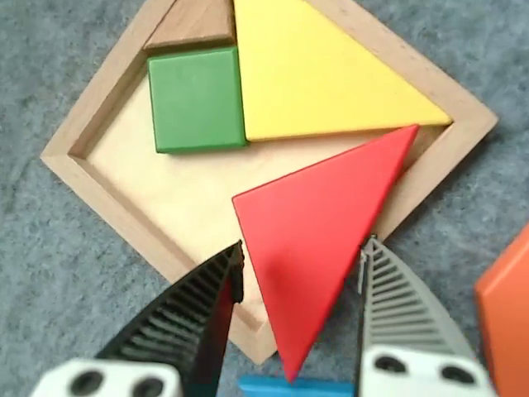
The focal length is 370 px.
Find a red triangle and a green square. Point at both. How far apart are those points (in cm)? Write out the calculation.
Red triangle: at (306, 222), depth ≈ 12.6 cm
Green square: at (195, 86), depth ≈ 13.6 cm
Offset across the image ≈ 6.3 cm
Depth offset = 13.6 - 12.6 = 1.0 cm
Straight-line distance = sqrt(offset across the image^2 + depth offset^2) = sqrt(6.3^2 + 1.0^2) = 6.4 cm
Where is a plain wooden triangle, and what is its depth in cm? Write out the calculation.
Location: (193, 21)
Edge pixels: (160, 24), (232, 19)
Size in the image = sqrt((232 - 160)^2 + (24 - 19)^2) = 72 px
Actual size ≈ 2.8 cm
Depth = focal length * actual size / size in the image = 370 * 2.8 / 72 = 14.4 cm
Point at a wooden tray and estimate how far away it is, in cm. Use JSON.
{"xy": [166, 203], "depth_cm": 15.1}
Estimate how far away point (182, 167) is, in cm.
14.8
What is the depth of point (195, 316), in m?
0.093
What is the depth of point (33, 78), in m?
0.161
